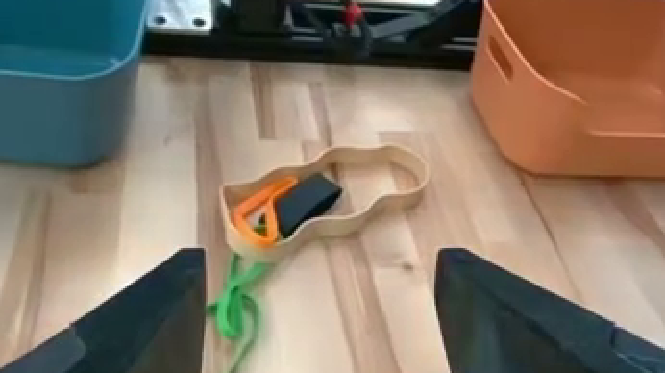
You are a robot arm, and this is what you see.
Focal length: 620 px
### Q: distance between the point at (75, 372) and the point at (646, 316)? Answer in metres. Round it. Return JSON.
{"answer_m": 0.38}

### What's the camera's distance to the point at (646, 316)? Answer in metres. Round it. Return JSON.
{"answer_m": 0.38}

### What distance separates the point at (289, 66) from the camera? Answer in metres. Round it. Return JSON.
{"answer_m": 0.50}

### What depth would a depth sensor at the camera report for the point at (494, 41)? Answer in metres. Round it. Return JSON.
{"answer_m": 0.45}

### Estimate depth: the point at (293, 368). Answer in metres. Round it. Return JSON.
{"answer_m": 0.31}

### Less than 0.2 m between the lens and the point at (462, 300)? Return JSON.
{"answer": true}

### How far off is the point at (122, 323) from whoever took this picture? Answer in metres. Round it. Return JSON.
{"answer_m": 0.07}

